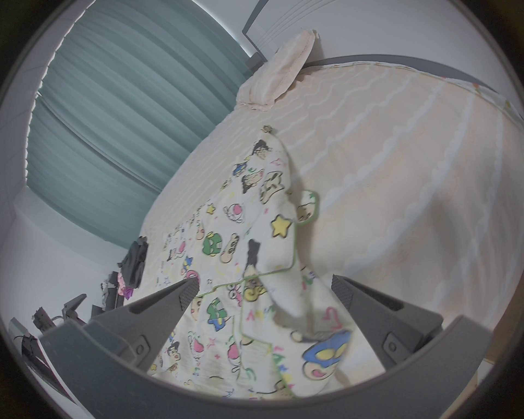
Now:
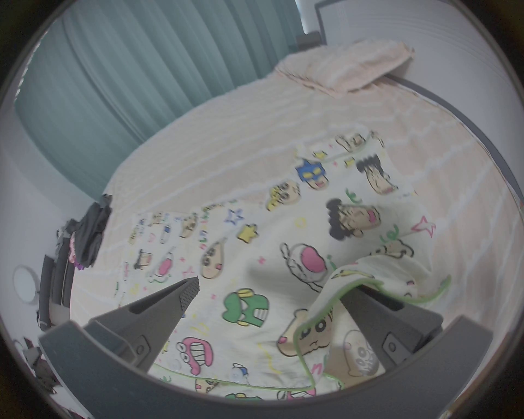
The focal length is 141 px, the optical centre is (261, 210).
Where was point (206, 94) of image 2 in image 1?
[197, 140]
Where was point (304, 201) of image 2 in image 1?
[233, 184]
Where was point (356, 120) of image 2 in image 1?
[273, 122]
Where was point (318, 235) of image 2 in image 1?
[238, 196]
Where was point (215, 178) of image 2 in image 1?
[203, 194]
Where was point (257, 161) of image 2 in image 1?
[221, 175]
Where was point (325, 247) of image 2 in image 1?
[241, 200]
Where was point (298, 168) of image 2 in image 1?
[234, 170]
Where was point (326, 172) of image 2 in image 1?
[246, 165]
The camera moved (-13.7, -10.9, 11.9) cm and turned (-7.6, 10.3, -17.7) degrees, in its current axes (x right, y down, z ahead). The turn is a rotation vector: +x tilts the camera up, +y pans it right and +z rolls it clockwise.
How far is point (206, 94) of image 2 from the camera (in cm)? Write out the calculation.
Match in image 1: (197, 140)
Lens distortion: too large to triangulate
Depth by eye ≈ 93.7 cm
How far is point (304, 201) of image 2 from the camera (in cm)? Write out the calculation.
Match in image 1: (233, 184)
Lens distortion: small
Without the rotation = (233, 184) rotated by (7.6, -10.3, 17.7) degrees = (217, 150)
Parallax in x = 217 - 304 = -87 px
Pixels from centre = 217 - 261 = -44 px
Depth = (focal length * move right - pixels from centre * move ahead) / parallax = (141 * (-13.7) - (-44) * 11.9) / (-87) = (-1931.7 - (-523.6)) / (-87) = -1408.1 / (-87) = 16.2 cm
